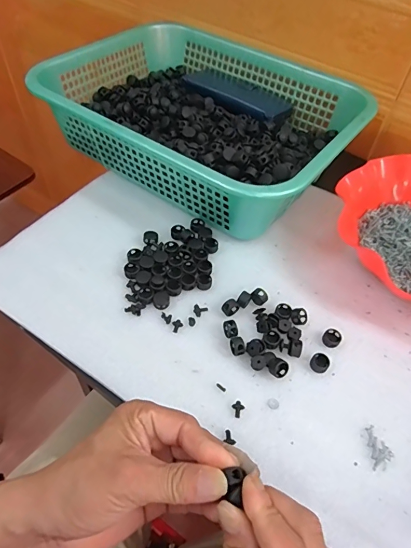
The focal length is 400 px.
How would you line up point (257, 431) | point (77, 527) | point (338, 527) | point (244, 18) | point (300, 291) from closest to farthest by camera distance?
point (77, 527) < point (338, 527) < point (257, 431) < point (300, 291) < point (244, 18)

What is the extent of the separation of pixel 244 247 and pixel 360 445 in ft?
0.783

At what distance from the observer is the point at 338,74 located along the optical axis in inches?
22.64

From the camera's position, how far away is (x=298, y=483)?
0.324m

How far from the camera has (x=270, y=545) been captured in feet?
0.692

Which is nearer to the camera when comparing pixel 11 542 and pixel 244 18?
pixel 11 542

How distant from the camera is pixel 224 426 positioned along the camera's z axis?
1.144 ft

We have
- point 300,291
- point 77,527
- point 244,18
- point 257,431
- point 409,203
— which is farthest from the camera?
point 244,18

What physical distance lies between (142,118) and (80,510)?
0.469 metres

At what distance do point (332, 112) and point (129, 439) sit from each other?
1.706ft

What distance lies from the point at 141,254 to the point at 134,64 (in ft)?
1.208

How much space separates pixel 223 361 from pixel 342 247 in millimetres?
214

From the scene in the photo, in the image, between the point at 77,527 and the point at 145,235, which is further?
the point at 145,235

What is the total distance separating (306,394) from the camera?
1.223 ft

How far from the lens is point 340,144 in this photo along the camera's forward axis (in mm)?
451

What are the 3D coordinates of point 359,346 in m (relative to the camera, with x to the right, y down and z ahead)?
(0.154, 0.073, 0.406)

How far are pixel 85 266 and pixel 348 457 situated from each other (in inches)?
12.61

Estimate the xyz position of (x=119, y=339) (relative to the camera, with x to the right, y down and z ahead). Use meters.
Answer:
(-0.084, 0.064, 0.397)

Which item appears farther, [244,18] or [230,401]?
[244,18]

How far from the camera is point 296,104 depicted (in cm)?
60.3

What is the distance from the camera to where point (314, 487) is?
32.3 cm

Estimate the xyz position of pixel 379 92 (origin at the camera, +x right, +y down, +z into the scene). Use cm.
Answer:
(24.0, -25.1, 56.1)

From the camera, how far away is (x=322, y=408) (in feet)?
1.196
